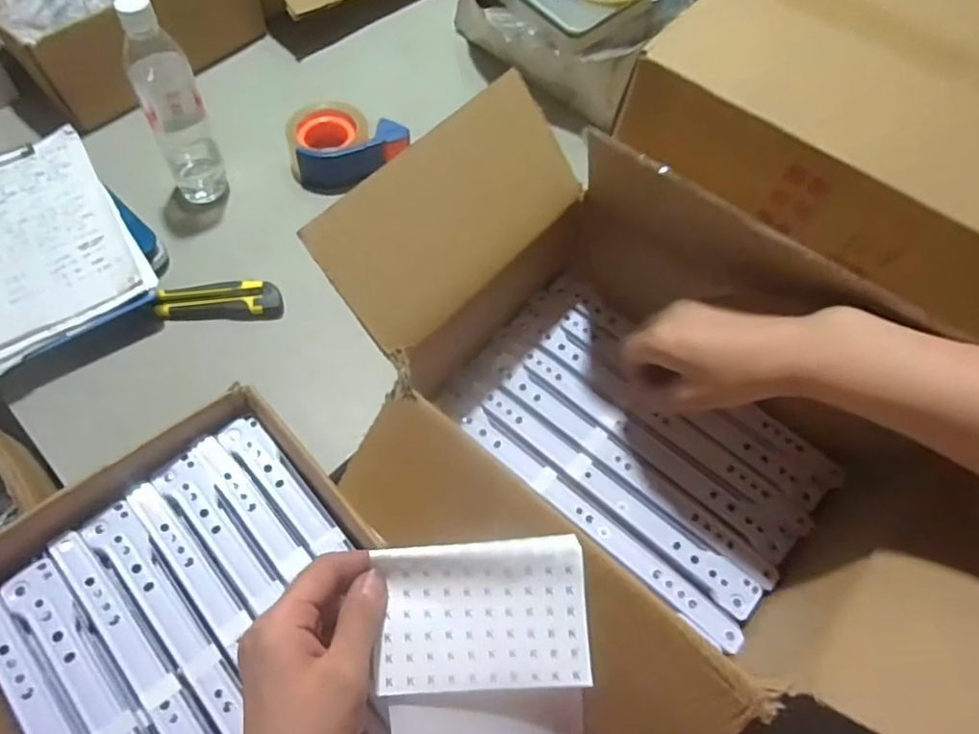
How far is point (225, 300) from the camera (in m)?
0.650
